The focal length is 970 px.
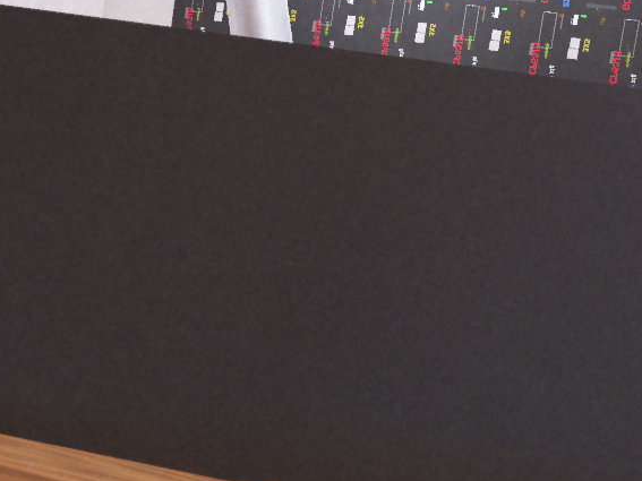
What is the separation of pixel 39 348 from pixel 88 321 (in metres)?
0.02

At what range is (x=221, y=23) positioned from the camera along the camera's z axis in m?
1.08

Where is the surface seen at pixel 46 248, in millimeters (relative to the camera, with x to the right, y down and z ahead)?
(-108, 3, 378)

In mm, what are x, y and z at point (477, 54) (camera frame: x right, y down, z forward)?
(160, -190, 995)

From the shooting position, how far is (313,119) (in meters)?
0.36

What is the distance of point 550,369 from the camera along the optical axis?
357 millimetres

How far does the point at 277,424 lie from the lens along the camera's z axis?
372 millimetres

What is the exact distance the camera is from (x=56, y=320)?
380mm

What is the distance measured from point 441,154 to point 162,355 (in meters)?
0.13

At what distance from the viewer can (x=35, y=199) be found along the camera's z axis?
377 mm

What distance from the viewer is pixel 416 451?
1.202 feet

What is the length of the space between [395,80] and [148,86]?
0.09 metres

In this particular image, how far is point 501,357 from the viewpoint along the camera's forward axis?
359mm

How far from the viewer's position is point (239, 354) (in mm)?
372

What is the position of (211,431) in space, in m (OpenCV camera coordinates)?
(-0.043, 0.074, 0.376)
